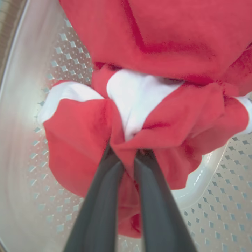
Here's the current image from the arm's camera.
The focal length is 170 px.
I need to know which of the surface at (x=34, y=126) and the surface at (x=1, y=120) is farther from the camera.
[A] the surface at (x=1, y=120) [B] the surface at (x=34, y=126)
B
What distance is the surface at (x=40, y=209) from the camera at?
[A] 16.6 centimetres [B] 8.7 centimetres
A
Distance from the surface at (x=34, y=126) to the surface at (x=66, y=225)?
[A] 6.6 centimetres [B] 15.2 centimetres [C] 23.0 centimetres [D] 10.0 centimetres
D
What's the distance from my viewpoint to the surface at (x=33, y=226)?
[A] 15.1 centimetres [B] 31.1 centimetres
A
Is the surface at (x=66, y=225) less than 7 centimetres away from where the picture was taken?
[A] Yes [B] No
B
